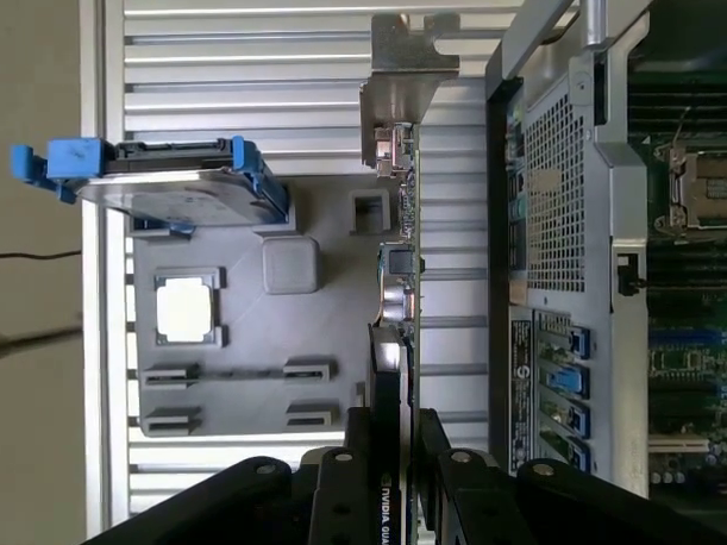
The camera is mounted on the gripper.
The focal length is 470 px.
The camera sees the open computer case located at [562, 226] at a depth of 26.8 centimetres.
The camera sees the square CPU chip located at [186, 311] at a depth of 36.2 centimetres.
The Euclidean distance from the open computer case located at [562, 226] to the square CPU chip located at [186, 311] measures 27.4 centimetres.
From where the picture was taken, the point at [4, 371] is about 119.7 centimetres away.
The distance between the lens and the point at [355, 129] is 38.6 centimetres.
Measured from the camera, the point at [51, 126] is 120.7 centimetres away.
